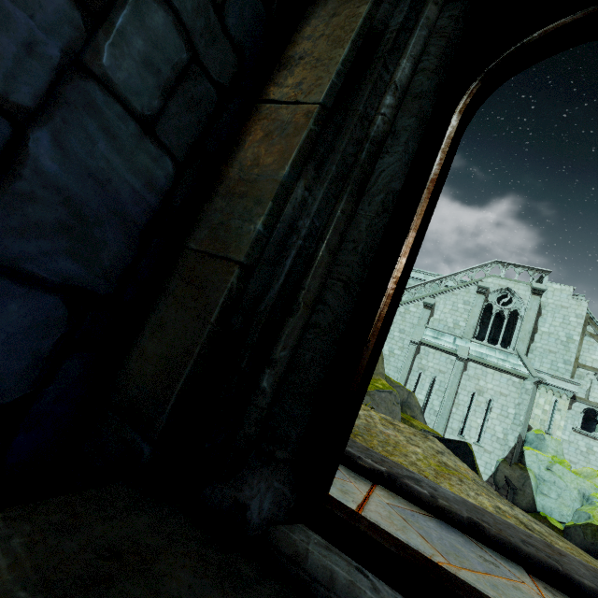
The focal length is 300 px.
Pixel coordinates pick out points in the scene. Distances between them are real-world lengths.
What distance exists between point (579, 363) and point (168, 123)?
97.1ft

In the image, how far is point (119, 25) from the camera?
85 centimetres

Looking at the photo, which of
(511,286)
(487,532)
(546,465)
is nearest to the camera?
(487,532)

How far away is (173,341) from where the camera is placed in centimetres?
103

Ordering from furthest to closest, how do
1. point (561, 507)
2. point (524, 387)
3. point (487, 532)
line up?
point (524, 387), point (561, 507), point (487, 532)

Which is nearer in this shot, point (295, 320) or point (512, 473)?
point (295, 320)

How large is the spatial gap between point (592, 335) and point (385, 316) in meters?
29.7

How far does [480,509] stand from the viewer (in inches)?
105

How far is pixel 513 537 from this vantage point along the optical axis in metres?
2.24

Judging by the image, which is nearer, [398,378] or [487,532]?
[487,532]

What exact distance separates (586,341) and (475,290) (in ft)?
28.2

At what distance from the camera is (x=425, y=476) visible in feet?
12.7

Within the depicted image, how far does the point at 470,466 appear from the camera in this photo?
22.7 feet

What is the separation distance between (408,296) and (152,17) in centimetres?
2779

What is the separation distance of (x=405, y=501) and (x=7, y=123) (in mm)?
3086

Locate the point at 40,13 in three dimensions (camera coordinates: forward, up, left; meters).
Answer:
(0.71, 0.68, 0.61)

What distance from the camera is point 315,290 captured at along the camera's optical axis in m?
1.05

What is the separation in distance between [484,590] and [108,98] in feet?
8.72

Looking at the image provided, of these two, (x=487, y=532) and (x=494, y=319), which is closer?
(x=487, y=532)

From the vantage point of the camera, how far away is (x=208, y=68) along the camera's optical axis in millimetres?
1127

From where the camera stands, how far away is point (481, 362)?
65.4ft

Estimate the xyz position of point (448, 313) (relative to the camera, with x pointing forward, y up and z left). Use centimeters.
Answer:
(2280, -110, -1136)

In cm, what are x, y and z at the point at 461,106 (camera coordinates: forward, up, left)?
(136, 87, -74)
